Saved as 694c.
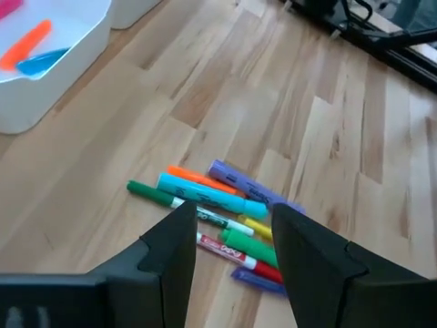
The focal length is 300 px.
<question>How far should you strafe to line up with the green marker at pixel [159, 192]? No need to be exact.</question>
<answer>Approximately 6 centimeters left.</answer>
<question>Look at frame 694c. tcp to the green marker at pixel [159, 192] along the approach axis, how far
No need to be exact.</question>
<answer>17 centimeters forward.</answer>
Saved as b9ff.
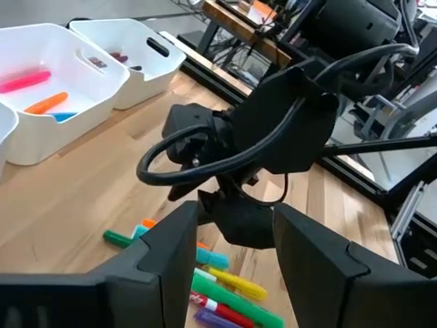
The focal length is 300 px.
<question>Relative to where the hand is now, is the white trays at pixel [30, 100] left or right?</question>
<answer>Left.</answer>
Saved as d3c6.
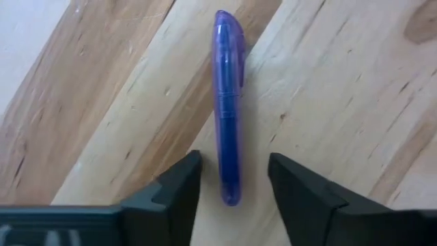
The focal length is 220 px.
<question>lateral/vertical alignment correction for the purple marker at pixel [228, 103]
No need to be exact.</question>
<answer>Approximately 1 centimeter left and 4 centimeters up.</answer>
